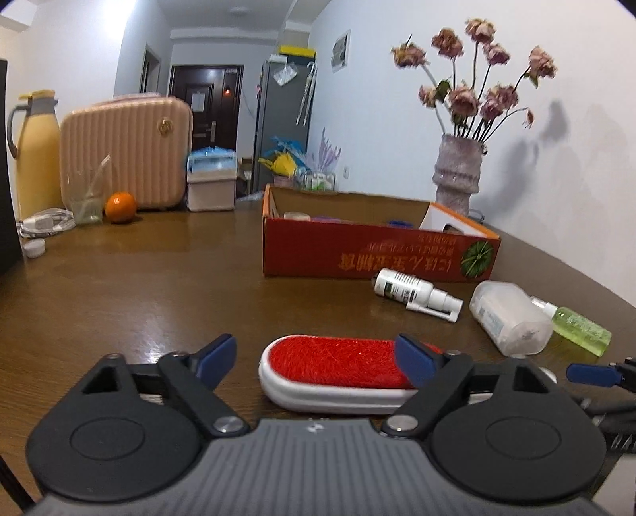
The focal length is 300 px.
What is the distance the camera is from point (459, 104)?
1.686 ft

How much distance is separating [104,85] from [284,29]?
2386 millimetres

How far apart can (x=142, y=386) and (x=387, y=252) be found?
30.4 centimetres

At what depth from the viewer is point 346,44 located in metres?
1.894

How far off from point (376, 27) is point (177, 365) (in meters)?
2.109

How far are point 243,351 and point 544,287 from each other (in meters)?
0.493

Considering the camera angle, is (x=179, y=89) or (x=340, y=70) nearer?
(x=340, y=70)

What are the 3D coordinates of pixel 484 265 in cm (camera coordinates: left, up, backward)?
(-24.0, -0.2, -37.7)

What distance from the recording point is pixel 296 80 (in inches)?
107.18

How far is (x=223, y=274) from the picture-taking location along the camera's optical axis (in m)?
0.334

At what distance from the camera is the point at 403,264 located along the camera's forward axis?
1.166 ft

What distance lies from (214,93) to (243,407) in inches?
194.37

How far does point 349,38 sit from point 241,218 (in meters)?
2.165

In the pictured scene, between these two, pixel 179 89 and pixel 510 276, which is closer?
pixel 510 276

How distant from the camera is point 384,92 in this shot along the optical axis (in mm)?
1473

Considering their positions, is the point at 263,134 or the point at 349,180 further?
the point at 263,134

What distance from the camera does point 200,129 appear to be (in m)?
4.110

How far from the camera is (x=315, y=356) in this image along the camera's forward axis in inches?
6.91

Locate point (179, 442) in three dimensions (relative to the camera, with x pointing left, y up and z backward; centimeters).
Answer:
(2.8, -3.7, -4.9)

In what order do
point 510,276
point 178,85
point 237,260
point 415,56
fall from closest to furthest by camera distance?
point 237,260 < point 510,276 < point 415,56 < point 178,85

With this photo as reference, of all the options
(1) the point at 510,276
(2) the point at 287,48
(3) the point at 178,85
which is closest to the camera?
(1) the point at 510,276

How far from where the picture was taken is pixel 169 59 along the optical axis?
3357 mm

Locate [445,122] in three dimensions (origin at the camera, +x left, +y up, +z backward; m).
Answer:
(-0.528, 0.586, -1.042)
